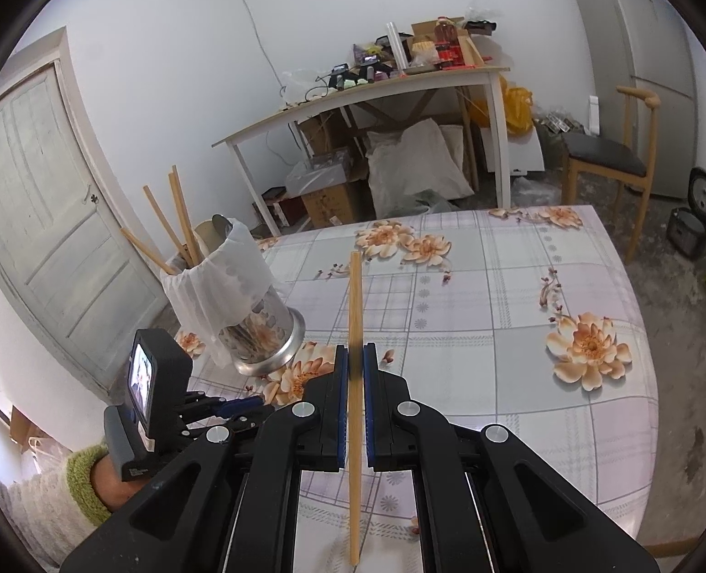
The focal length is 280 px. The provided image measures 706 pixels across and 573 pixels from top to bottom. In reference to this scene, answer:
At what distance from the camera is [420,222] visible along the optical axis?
0.462m

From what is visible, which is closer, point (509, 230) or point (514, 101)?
point (509, 230)

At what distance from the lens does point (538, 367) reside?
0.224 meters

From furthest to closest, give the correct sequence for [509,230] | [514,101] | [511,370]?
[514,101], [509,230], [511,370]

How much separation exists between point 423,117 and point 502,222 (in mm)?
1475

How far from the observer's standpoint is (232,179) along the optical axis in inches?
67.51

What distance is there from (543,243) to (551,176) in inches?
57.64

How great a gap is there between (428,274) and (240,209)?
177.9cm

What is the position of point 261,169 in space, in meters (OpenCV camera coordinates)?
(-0.711, -0.899, 1.954)

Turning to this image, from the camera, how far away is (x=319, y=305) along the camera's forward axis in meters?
0.393

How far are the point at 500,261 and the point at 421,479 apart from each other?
35.3 cm

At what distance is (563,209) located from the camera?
38.5 centimetres

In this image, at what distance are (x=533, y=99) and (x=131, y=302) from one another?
9.657ft

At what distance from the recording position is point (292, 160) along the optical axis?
7.321 ft

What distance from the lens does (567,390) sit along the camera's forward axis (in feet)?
0.637

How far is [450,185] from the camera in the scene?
52.71 inches

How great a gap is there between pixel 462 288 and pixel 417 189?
1.170 metres

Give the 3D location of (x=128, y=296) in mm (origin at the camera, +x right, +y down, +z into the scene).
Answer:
(-1392, 65, 1326)

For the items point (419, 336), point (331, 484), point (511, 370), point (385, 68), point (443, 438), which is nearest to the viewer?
point (443, 438)

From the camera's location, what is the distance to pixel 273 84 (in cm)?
190.4

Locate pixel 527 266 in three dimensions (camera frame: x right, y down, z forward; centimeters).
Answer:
(23.1, -2.6, 32.1)

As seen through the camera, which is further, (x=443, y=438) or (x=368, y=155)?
(x=368, y=155)

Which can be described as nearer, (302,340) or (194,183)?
(302,340)
